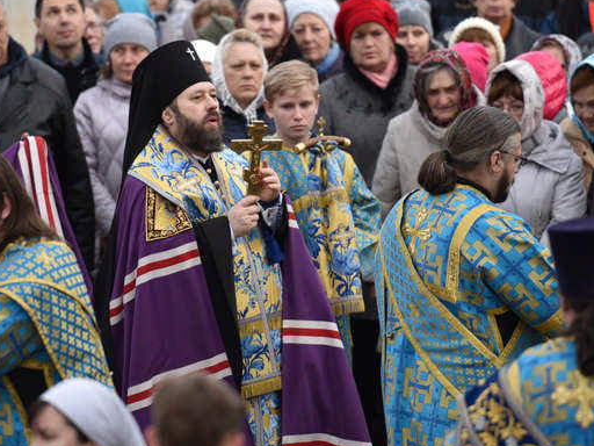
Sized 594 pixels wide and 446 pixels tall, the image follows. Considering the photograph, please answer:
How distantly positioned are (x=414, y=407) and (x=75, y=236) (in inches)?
185

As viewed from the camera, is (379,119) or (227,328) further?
(379,119)

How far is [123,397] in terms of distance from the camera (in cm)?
1241

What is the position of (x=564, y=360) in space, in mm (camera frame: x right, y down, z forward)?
(682, 351, 8354)

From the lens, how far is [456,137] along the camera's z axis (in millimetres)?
11238

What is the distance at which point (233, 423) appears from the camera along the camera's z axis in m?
7.91

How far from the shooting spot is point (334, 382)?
12.7 meters

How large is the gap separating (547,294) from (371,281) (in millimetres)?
5771

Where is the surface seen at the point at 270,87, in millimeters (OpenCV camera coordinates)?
(-121, -626, 15151)

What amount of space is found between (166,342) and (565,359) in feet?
13.2

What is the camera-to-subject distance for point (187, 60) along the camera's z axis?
1287cm

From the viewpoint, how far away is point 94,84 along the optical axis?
18.6m

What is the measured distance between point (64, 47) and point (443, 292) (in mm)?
7681

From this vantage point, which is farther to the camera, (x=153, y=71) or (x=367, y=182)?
(x=367, y=182)

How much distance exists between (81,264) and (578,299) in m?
5.92

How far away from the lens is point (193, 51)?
13.0 m

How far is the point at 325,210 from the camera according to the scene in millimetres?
14830

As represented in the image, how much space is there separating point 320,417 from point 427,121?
3418 millimetres

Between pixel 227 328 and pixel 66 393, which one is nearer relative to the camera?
pixel 66 393

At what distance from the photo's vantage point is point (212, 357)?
1233 centimetres

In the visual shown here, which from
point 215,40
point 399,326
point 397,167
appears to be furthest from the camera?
point 215,40

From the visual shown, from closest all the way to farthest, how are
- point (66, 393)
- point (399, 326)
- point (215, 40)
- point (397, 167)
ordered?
point (66, 393)
point (399, 326)
point (397, 167)
point (215, 40)

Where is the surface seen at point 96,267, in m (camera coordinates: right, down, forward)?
(-1.03, 0.23, 16.88)
